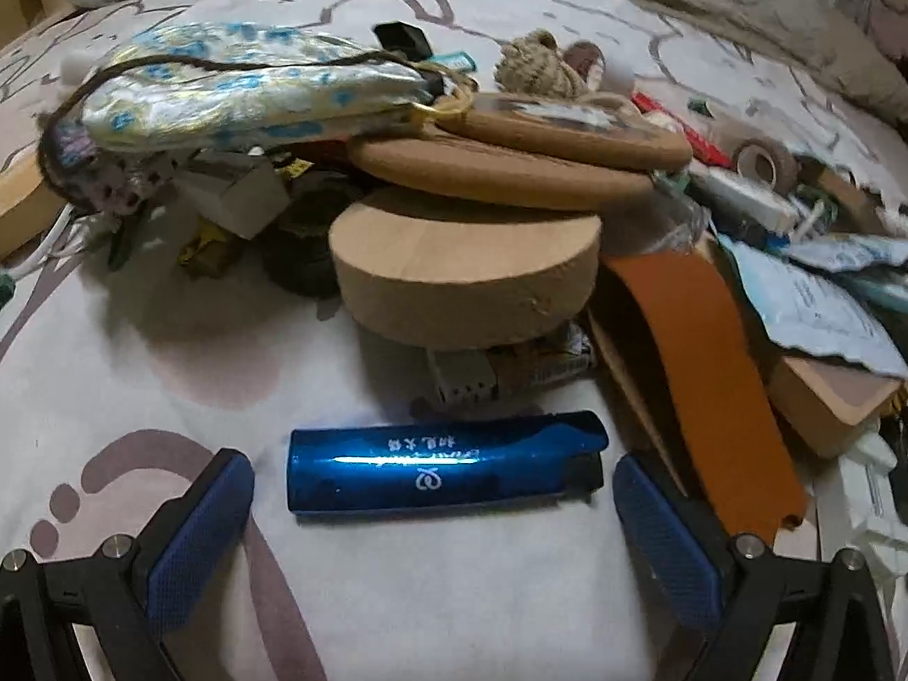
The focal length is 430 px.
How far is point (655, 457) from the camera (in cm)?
9.4
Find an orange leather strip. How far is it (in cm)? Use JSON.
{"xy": [700, 369], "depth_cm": 9.2}
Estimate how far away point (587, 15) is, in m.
0.381
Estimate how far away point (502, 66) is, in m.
0.219
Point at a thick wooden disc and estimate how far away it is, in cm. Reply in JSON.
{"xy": [464, 265], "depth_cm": 8.1}
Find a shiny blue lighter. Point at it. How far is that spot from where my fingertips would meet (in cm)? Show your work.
Where the fingertips would meet: pixel (430, 445), depth ≈ 13.1 cm
Shiny blue lighter: pixel (446, 468), depth ≈ 9.6 cm
Ahead = object depth - fingertip depth = 9.6 - 13.1 = -3.5 cm
Right of the fingertips ≈ 0.4 cm
Down from the fingertips ≈ -0.4 cm
Total distance = √(ahead² + right² + down²) = √((-3.5)² + 0.4² + (-0.4)²) = 3.5 cm
